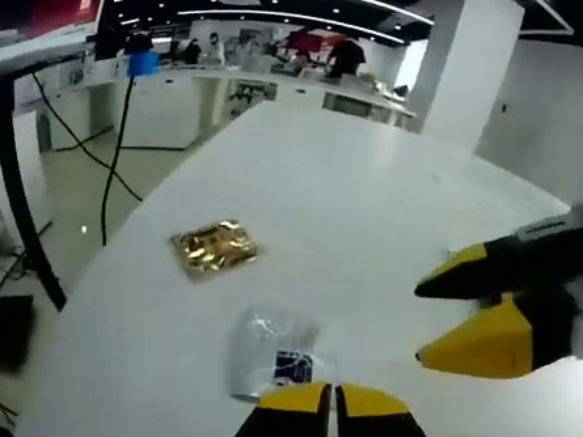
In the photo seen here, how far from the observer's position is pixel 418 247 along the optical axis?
0.27m

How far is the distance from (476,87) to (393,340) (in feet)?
9.60

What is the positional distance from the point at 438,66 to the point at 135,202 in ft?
9.33

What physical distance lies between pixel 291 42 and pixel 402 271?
500.2cm

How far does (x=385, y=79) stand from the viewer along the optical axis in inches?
195.44

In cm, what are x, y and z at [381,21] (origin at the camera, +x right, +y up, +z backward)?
(165.7, 429.0, -457.5)

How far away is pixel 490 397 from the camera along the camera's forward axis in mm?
125

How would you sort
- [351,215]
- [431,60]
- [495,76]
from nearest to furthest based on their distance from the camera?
1. [351,215]
2. [495,76]
3. [431,60]

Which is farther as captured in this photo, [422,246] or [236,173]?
[236,173]

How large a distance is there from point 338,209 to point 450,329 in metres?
0.18

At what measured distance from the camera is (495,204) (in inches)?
18.92

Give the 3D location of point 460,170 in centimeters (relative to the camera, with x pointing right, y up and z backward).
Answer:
(44.6, 14.4, -64.1)

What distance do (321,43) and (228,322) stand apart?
497.6 cm

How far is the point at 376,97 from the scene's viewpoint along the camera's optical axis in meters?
2.68

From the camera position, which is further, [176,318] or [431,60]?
[431,60]

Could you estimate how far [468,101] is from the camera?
2.17 m

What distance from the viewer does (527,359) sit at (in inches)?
2.48

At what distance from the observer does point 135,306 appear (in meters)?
0.16

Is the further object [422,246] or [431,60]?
[431,60]

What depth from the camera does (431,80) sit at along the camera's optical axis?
226.8cm

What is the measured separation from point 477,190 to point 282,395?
62.6cm

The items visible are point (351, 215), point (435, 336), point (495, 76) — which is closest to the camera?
point (435, 336)

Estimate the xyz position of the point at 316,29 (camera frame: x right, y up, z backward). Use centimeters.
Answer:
(33.1, 402.0, -484.2)
